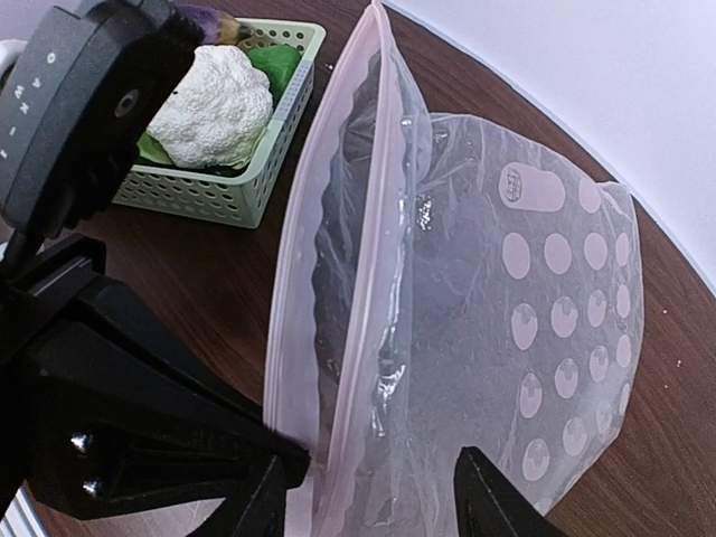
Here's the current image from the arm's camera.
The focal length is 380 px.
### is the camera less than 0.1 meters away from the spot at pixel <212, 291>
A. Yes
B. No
B

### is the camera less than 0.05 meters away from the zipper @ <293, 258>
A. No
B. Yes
A

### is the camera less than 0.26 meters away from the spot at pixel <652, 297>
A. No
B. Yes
A

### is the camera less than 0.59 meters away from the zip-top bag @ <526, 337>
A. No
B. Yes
B

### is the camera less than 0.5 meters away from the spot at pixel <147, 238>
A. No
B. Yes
B

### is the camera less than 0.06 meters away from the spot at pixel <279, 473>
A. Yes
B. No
B

